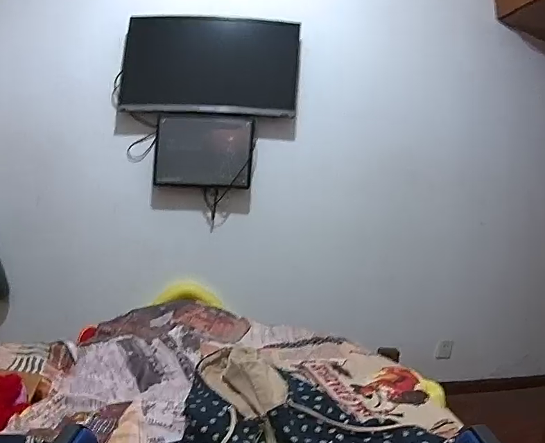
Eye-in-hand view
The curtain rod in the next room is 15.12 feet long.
Operator: distance camera the bed at column 150, row 374
Give it in m.
Robot: 0.8
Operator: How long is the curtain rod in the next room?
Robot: 15.12 feet
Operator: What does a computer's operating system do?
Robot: It manages the computer's hardware and lets other programs run on it.
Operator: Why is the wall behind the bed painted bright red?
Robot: The wall isn't red; it is a pale whitish colour.
Operator: Distance of the bed at column 150, row 374 relative to the spot at column 116, row 12, in m?
Robot: 1.6
Operator: Tell me if the spot at column 191, row 205 is nearer to the camera than 3 metres. Return a boolean.
Robot: true
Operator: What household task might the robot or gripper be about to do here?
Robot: Probably folding or tidying clothes
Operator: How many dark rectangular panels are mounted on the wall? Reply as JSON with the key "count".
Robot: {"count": 2}
